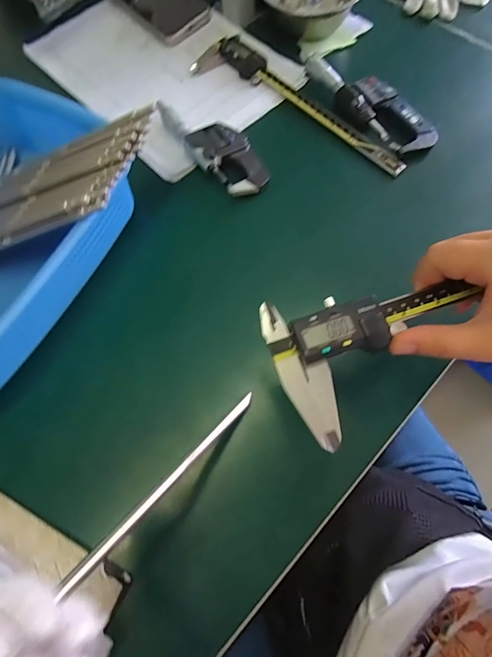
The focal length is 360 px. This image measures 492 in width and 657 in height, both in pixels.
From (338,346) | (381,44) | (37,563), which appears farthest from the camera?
(381,44)

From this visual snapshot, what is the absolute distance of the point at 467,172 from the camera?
507 mm

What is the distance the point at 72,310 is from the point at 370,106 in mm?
371

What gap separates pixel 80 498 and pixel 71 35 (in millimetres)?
544

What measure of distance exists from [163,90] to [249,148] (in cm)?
14.2

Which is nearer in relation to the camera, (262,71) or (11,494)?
(11,494)

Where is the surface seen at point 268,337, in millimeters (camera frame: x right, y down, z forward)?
(14, 6, 229)

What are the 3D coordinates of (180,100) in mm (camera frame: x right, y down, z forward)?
(-76, -264, 419)

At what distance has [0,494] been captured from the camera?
289mm

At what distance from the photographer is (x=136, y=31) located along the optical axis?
45.7cm

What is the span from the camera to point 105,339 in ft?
1.102

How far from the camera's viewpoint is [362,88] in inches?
15.20

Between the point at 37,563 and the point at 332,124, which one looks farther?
the point at 332,124

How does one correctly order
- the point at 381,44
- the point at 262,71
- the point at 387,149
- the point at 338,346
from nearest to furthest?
the point at 338,346 → the point at 387,149 → the point at 262,71 → the point at 381,44

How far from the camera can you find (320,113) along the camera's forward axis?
15.61 inches

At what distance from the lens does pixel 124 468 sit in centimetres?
30.2

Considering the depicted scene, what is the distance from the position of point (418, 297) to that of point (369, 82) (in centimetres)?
28.9

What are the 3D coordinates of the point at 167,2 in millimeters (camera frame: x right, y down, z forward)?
(-120, -498, 553)

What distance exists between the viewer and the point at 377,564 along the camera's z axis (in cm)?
31.9

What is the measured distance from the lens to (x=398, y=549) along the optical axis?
1.063 ft

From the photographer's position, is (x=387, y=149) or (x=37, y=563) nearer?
(x=37, y=563)

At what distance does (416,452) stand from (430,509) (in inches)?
5.14

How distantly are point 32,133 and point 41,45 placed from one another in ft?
0.553
